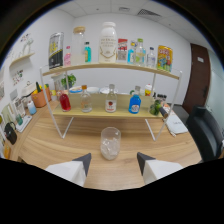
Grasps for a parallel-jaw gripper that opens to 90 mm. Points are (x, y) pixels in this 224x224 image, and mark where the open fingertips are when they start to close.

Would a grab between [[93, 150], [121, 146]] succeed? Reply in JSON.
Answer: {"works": false, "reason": "slips"}

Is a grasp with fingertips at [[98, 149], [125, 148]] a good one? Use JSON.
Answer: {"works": false, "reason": "slips"}

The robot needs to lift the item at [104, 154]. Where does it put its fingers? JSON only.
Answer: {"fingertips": [[98, 139], [123, 140]]}

